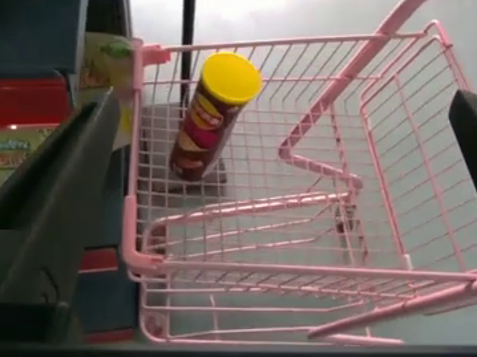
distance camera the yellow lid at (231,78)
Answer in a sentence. The distance from the camera to the yellow lid at (231,78) is 48.7 centimeters.
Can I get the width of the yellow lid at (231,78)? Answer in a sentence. Measured across, the yellow lid at (231,78) comes to 6.8 centimeters.
